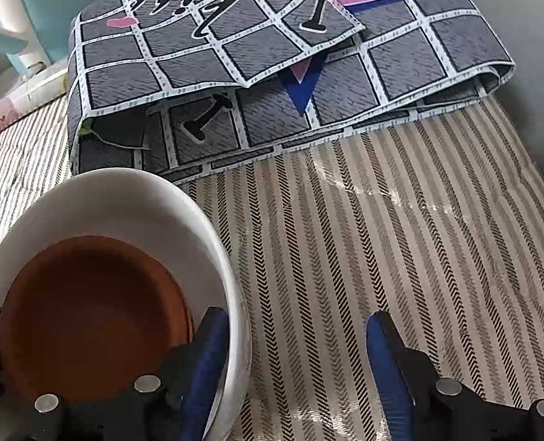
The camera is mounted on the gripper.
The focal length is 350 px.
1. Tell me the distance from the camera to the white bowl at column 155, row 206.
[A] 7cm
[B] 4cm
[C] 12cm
C
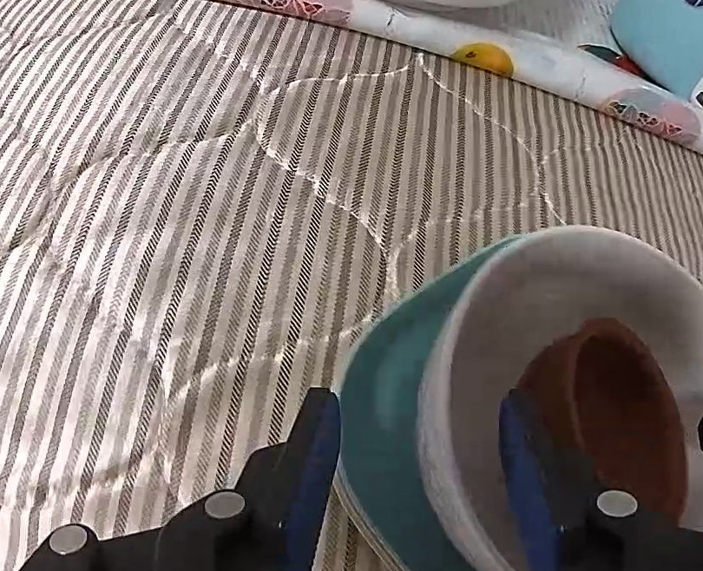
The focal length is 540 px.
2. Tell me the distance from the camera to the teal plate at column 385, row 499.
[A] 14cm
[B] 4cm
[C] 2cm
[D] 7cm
A
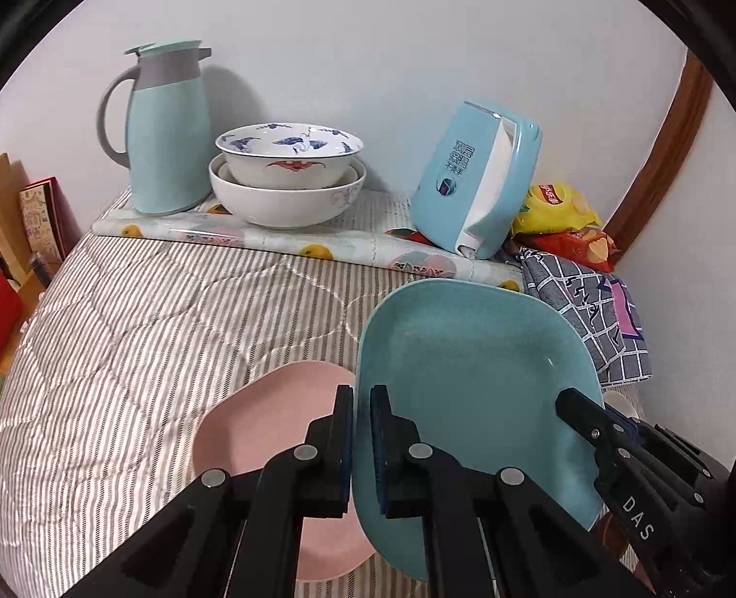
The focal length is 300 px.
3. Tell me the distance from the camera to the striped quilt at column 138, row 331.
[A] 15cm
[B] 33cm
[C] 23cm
C
